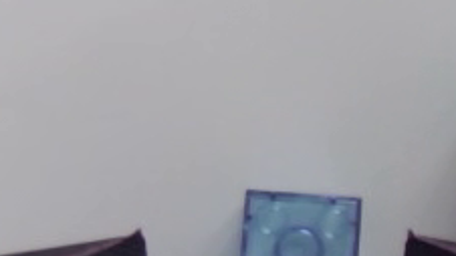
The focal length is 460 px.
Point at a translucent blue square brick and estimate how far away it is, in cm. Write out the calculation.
Location: (299, 224)
Opposite edges: (243, 246), (355, 255)
Size in the image = sqrt((355 - 243)^2 + (255 - 246)^2) = 112 px
Physical size: about 3.0 cm
Distance from the camera = focal length * physical size / size in the image = 460 * 3.0 / 112 = 12.3 cm
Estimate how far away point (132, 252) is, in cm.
9.7
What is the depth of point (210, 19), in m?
0.15
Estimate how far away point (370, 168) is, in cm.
13.9
